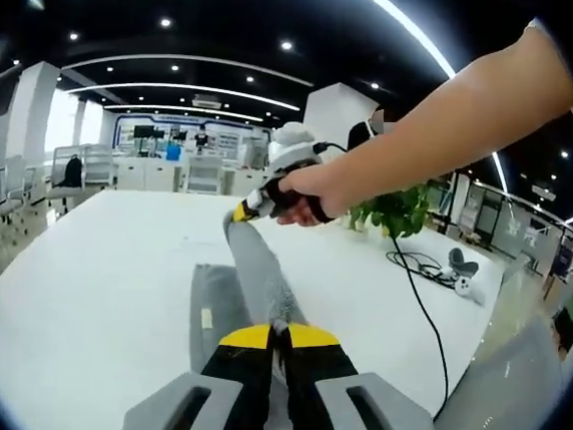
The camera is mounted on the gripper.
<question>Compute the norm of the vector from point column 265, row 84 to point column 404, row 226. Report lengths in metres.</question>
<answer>About 5.005 metres</answer>
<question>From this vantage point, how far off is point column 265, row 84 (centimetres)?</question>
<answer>About 444.0 centimetres</answer>
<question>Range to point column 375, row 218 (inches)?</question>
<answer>About 30.6 inches</answer>
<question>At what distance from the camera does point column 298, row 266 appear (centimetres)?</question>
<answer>About 52.3 centimetres</answer>
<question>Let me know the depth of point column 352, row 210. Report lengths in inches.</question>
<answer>About 35.1 inches</answer>
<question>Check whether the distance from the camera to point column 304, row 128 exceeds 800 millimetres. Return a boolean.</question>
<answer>False</answer>
